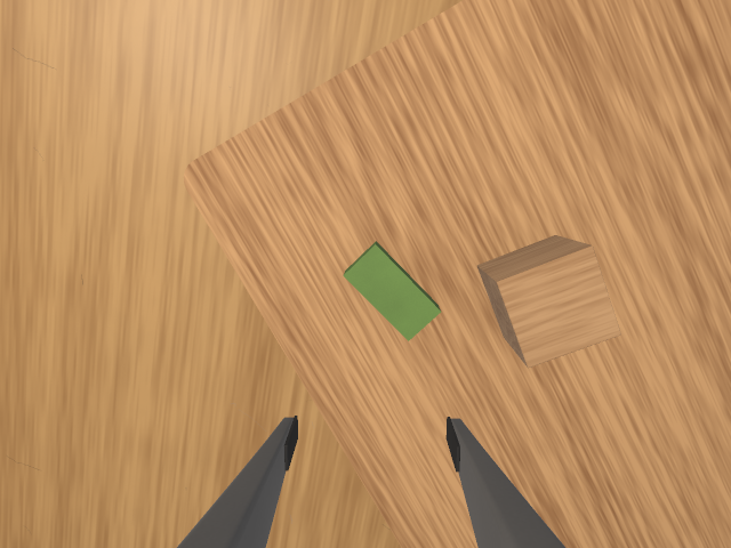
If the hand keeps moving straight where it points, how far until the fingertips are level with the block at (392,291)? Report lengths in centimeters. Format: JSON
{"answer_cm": 15.0}
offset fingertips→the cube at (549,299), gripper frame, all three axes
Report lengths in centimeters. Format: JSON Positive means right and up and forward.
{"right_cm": 10.2, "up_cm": 1.8, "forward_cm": 11.1}
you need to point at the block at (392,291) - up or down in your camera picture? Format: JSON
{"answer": "up"}
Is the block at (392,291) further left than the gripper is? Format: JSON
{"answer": false}
